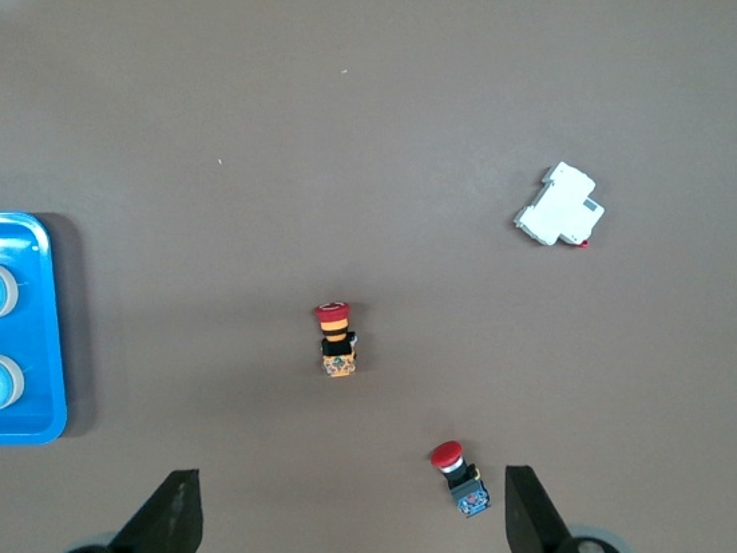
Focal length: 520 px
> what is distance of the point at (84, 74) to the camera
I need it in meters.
Approximately 0.582 meters
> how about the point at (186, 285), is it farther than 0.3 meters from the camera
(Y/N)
Y
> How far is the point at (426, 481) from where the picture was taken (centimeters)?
Approximately 59.5 centimeters
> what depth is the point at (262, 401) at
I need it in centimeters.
Approximately 60.2 centimeters
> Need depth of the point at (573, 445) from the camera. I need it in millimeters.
Approximately 577 millimeters
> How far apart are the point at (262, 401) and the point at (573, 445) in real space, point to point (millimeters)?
Approximately 360 millimeters
